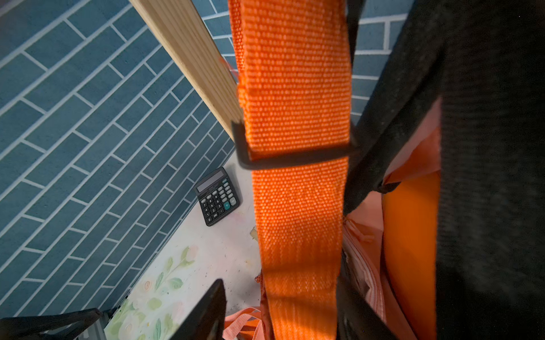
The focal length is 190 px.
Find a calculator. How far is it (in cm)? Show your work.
Position in the image: (214, 188)
Endpoints: (199, 204), (233, 187)
Apparent size = sqrt((233 - 199)^2 + (204 - 187)^2) = 38 px
Actual size: about 11.8 cm
Distance = focal length * actual size / apparent size = 190 * 11.8 / 38 = 59.0 cm
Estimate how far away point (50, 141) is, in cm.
39.3
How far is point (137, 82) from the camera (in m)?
0.47
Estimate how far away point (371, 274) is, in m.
0.24
